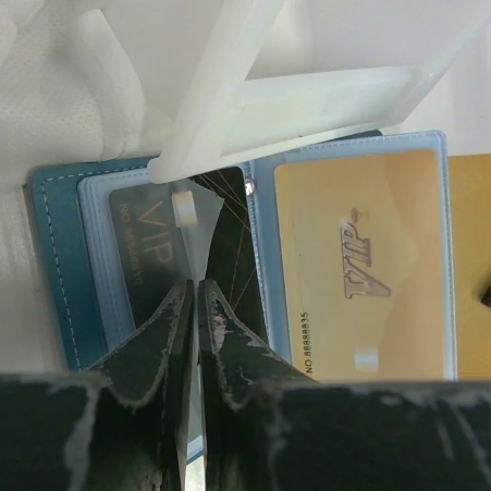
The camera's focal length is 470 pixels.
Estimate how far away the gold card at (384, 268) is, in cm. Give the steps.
Real size ≈ 5.4 cm
Opposite edges: (284, 277), (442, 263)
Apparent size = sqrt((442 - 284)^2 + (277 - 263)^2) = 159 px
Depth = focal length * real size / apparent size = 470 * 5.4 / 159 = 16.0 cm
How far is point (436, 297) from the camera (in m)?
0.164
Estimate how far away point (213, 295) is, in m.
0.124
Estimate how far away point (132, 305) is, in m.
0.142
